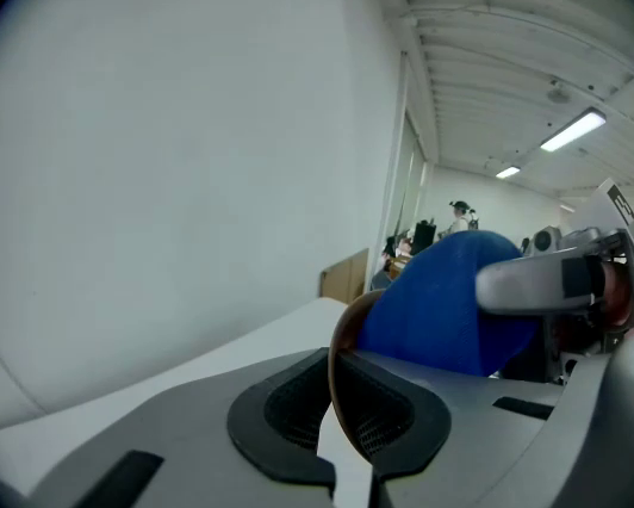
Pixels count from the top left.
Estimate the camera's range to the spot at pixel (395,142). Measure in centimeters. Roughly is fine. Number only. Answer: 124
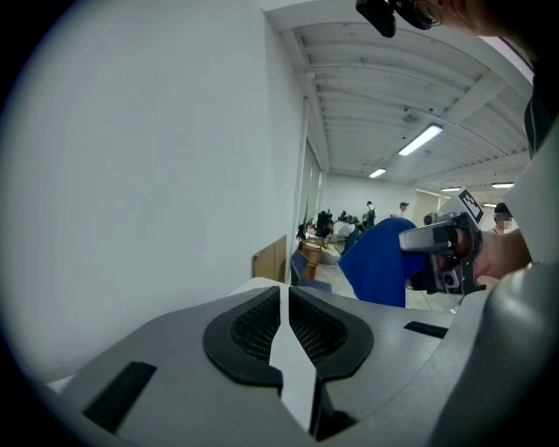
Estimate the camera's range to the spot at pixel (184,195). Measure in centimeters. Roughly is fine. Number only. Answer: 36
